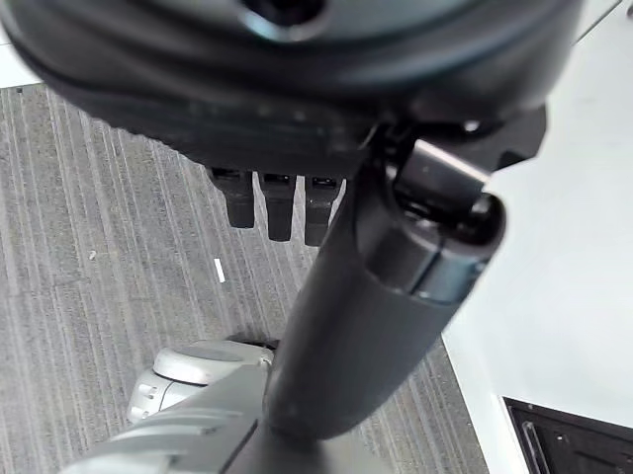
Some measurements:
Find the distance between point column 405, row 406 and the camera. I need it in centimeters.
61.5 centimeters.
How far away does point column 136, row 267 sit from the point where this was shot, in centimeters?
60.3 centimeters.
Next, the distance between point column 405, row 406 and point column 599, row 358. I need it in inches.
14.5 inches.
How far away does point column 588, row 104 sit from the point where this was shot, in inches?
11.5 inches.
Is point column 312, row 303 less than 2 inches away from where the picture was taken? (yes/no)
No.
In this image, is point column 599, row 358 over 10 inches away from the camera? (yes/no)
Yes.
